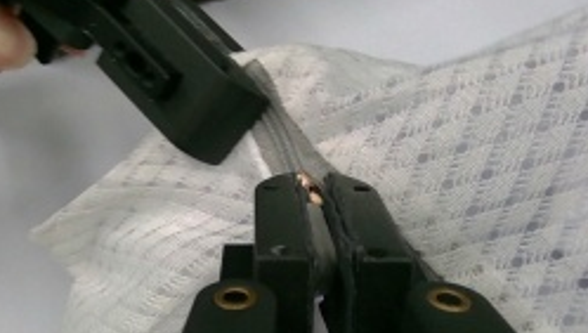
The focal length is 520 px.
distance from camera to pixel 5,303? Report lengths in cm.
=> 19.9 centimetres
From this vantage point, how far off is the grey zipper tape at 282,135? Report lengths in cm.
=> 12.5 centimetres
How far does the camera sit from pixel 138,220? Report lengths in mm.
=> 147 millimetres
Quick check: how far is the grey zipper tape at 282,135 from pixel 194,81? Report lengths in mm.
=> 24 millimetres
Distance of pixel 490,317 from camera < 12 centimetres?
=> yes
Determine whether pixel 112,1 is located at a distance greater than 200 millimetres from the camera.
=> no
